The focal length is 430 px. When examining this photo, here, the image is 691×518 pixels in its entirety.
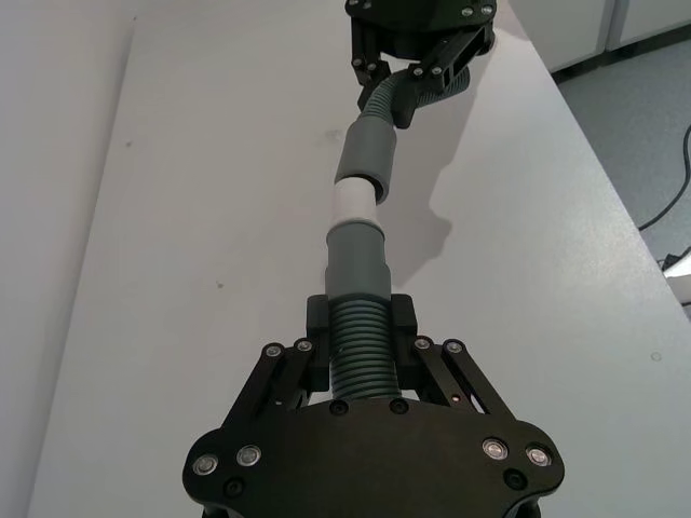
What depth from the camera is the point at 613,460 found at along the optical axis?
0.795ft

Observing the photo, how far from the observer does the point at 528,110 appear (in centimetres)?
40.2

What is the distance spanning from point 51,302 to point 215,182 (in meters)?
0.207

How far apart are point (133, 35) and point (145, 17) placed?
80 mm

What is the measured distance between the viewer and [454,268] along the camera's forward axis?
1.101 feet

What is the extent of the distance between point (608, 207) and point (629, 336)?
105mm

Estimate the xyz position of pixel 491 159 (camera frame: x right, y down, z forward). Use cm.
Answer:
(13.2, -9.1, 38.1)

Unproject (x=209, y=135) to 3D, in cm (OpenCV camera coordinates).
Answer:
(-16.4, -15.3, 51.5)

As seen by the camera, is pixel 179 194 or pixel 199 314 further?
pixel 179 194

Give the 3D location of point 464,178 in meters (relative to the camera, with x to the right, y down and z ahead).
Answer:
(0.107, -0.073, 0.377)

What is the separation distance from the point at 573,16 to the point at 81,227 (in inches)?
56.11

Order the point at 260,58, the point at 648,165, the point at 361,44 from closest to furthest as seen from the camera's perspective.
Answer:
the point at 361,44, the point at 260,58, the point at 648,165

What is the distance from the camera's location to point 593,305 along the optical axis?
292 mm

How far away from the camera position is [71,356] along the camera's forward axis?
14.81 inches

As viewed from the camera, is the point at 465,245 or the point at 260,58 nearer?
the point at 465,245

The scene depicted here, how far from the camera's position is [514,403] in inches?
10.80

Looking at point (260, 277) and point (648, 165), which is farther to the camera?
point (648, 165)

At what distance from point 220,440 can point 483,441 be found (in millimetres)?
63

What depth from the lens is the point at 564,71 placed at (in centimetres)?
148.8

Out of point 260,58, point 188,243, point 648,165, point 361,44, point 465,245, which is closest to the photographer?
point 361,44

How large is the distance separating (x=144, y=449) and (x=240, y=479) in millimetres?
269

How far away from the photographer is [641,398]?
0.256 meters

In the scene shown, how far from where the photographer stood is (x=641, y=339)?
0.897 feet
